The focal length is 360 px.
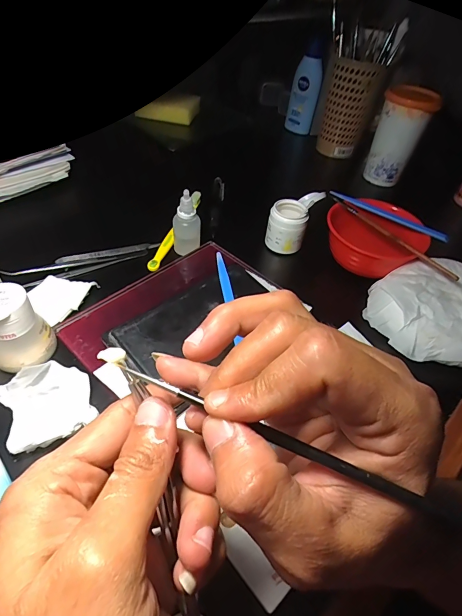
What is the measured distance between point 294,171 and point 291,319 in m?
0.637

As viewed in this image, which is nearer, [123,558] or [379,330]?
[123,558]

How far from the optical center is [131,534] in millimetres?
111

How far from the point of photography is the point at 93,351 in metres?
0.311

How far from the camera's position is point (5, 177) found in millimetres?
451

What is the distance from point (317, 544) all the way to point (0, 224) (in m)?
0.557

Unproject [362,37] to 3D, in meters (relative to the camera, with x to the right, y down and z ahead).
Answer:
(0.220, -0.453, 0.602)

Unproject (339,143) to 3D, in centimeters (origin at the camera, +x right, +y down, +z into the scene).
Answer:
(18.5, -28.1, 61.2)

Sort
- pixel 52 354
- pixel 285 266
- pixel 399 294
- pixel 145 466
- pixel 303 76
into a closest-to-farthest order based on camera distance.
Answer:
pixel 145 466 < pixel 52 354 < pixel 399 294 < pixel 285 266 < pixel 303 76

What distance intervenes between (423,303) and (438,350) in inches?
1.85

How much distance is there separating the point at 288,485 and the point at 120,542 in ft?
0.177

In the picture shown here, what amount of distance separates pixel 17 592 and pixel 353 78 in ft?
2.137

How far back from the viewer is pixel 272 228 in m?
0.419

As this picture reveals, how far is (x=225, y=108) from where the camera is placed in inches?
27.97

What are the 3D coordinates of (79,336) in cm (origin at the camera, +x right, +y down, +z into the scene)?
(-13.4, 2.5, 31.6)

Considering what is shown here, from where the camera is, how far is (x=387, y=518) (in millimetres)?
122

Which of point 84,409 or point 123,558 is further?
point 84,409

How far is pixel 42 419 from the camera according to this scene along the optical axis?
0.258m

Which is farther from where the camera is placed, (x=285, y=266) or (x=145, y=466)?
(x=285, y=266)

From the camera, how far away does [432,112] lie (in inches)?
19.34

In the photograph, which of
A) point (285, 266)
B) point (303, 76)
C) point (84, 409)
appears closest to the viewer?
point (84, 409)

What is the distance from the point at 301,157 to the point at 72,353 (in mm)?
576

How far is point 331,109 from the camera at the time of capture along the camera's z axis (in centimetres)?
58.8
